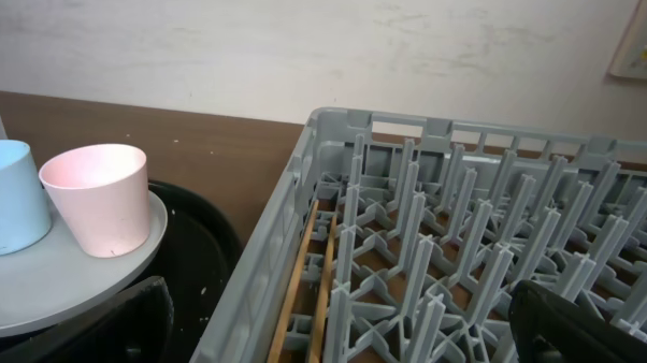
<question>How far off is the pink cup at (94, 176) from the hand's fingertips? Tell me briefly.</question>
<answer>Right now, the pink cup at (94, 176) is 31.8 cm from the gripper tips.</answer>
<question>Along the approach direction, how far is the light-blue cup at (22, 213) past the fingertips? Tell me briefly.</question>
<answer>The gripper's remaining advance to be level with the light-blue cup at (22, 213) is 18.8 cm.</answer>
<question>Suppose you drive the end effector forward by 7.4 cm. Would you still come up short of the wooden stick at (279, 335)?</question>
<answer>yes</answer>
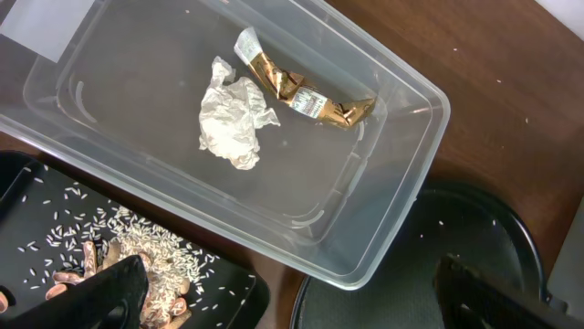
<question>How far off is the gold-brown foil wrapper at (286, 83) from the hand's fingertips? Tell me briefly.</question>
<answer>Right now, the gold-brown foil wrapper at (286, 83) is 22.1 cm from the gripper tips.</answer>
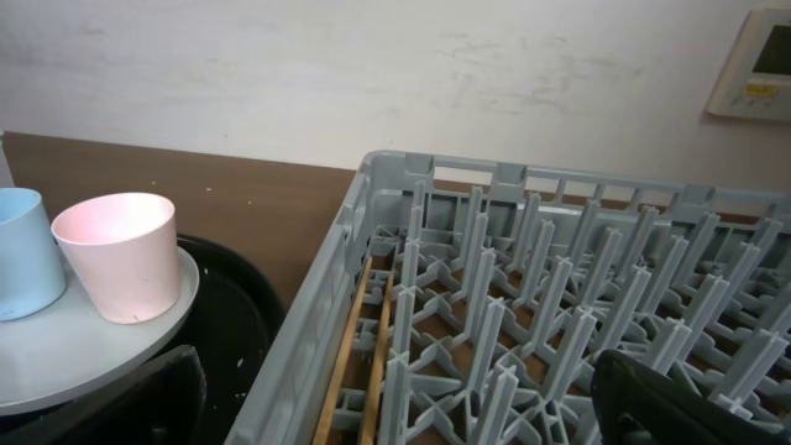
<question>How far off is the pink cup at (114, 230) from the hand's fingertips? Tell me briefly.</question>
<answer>Right now, the pink cup at (114, 230) is 31.9 cm from the gripper tips.</answer>
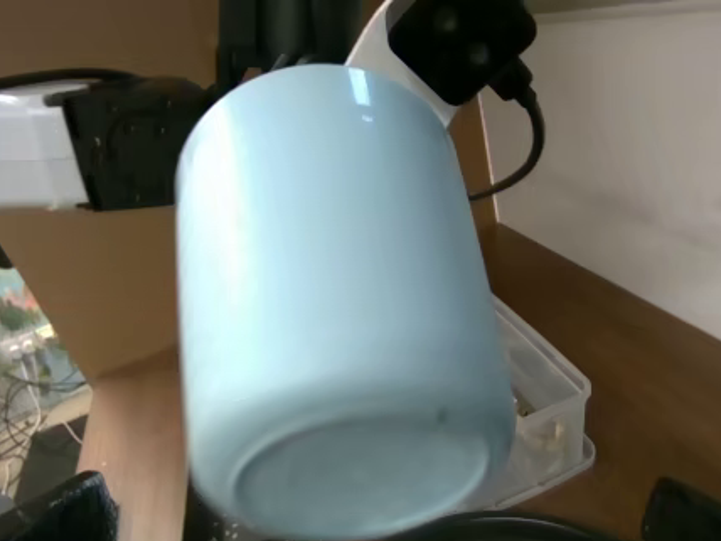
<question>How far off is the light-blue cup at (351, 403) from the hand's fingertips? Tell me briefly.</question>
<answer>Right now, the light-blue cup at (351, 403) is 2.3 cm from the gripper tips.</answer>
